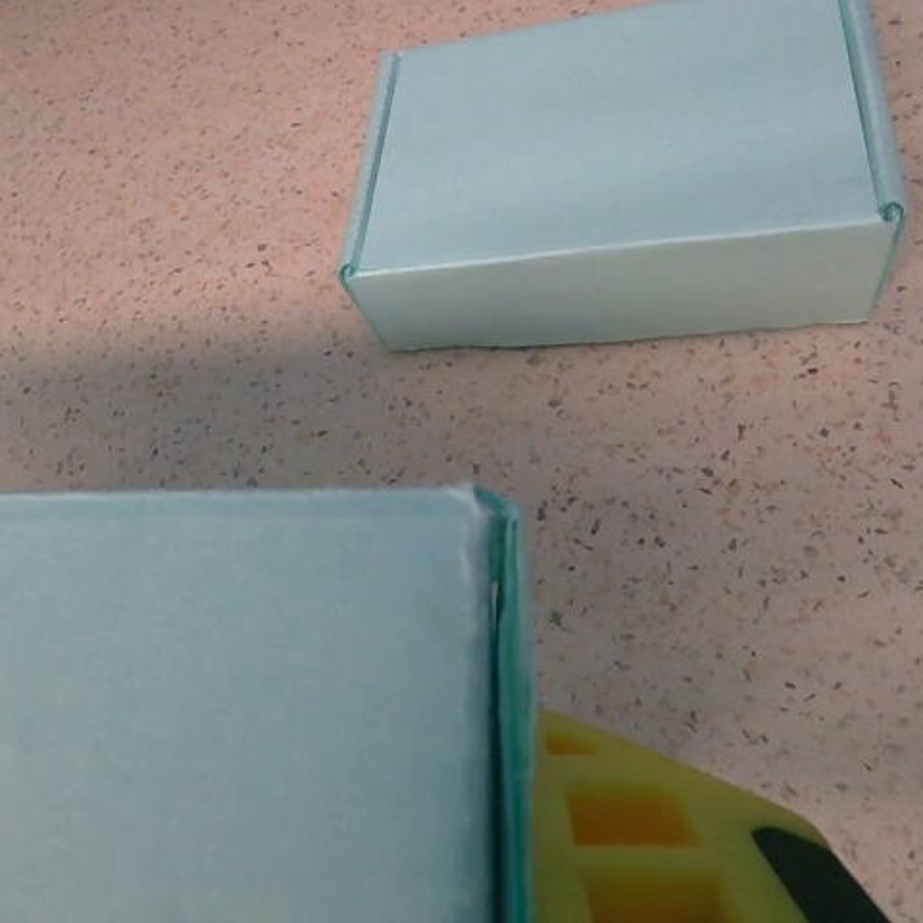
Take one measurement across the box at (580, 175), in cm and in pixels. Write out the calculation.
Actual size ≈ 15.1 cm
Edge pixels: (355, 193), (894, 151)
Size in pixels = √((894 - 355)² + (193 - 151)²) = 541 px
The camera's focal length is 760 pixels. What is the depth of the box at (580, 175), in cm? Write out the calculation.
Distance from the camera = focal length · actual size / size in pixels = 760 · 15.1 / 541 = 21.2 cm
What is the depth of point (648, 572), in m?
0.202
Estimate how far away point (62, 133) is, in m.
0.375
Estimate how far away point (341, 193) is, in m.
0.301
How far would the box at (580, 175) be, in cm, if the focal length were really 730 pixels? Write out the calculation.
Distance from the camera = focal length · actual size / size in pixels = 730 · 15.1 / 541 = 20.4 cm
